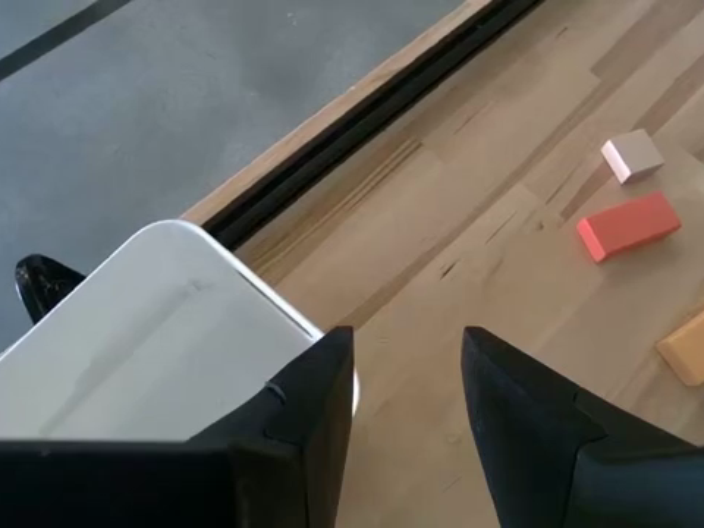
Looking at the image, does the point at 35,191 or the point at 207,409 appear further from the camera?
the point at 35,191

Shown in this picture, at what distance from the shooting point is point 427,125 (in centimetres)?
35.4

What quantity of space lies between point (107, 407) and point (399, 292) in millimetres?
192

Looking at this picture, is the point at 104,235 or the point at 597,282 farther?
the point at 104,235

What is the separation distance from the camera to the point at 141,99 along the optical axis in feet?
4.624

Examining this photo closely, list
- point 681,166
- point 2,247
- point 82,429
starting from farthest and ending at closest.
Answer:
point 2,247, point 681,166, point 82,429

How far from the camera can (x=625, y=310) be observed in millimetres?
304

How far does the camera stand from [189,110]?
4.561ft

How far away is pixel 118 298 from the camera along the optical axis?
269 mm

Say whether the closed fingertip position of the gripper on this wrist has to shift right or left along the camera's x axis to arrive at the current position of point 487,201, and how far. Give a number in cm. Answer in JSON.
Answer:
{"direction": "right", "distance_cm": 8.1}

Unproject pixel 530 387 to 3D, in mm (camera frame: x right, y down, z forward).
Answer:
(28, 20, 74)

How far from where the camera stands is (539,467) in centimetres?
6.9

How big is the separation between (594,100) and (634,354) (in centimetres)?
19.6

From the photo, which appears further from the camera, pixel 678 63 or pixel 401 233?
pixel 678 63

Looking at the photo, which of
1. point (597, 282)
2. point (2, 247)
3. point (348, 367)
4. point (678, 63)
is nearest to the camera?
point (348, 367)

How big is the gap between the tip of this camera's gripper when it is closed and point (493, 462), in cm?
3.0

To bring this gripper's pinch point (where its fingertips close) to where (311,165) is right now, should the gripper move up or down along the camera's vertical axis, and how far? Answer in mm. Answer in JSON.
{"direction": "up", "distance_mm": 88}

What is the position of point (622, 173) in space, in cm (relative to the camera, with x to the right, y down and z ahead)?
(19.3, -6.4, 32.9)

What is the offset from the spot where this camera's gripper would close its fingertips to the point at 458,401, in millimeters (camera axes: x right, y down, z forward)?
(51, 64, 179)

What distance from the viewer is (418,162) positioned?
344mm

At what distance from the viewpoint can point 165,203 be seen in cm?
129.4

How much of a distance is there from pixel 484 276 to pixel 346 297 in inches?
3.65

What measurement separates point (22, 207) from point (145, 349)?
4.159 ft

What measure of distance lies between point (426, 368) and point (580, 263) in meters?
0.129

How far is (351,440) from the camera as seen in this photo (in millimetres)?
282

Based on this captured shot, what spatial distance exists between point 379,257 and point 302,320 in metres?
0.108

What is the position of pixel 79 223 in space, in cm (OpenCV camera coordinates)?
(-71.8, -10.7, 128.0)
